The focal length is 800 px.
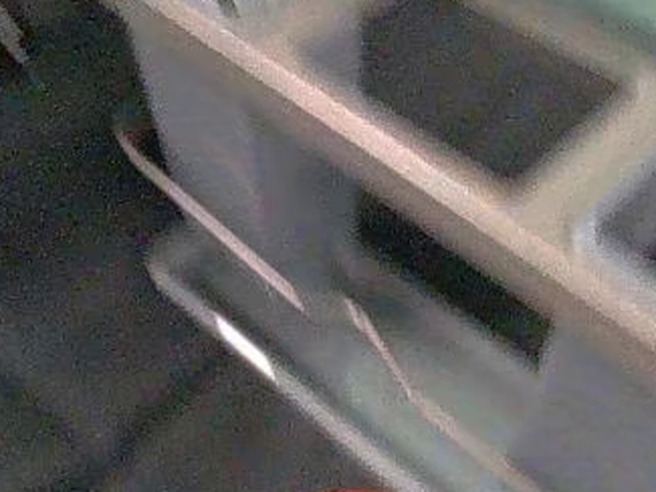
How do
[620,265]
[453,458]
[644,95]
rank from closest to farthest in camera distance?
[620,265] → [644,95] → [453,458]

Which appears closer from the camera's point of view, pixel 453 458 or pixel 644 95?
pixel 644 95

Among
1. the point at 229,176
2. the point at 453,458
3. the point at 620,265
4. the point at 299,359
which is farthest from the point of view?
the point at 299,359

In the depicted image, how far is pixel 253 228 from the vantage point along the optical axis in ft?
0.840

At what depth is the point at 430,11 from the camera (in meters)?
0.193

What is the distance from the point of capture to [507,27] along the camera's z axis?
7.38 inches

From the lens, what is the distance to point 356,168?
171 millimetres

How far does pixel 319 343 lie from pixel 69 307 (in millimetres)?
108

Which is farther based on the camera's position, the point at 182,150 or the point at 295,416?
the point at 295,416

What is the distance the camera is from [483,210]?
0.150 metres

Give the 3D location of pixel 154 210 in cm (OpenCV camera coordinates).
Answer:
(-7.9, -1.6, 35.9)

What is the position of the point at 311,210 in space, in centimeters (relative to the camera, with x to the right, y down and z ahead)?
(-0.5, -1.2, 26.1)

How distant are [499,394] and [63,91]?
26.6 centimetres

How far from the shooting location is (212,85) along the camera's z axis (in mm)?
219

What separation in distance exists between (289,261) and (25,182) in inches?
6.52

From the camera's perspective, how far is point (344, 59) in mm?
189

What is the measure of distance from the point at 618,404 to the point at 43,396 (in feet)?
0.721

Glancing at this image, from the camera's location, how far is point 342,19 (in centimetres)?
18.3

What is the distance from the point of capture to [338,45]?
0.606 feet

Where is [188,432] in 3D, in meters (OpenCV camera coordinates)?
(-0.052, 0.070, 0.296)

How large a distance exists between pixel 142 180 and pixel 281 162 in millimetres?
154

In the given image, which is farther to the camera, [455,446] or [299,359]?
[299,359]

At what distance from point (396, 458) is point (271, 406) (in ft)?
0.176
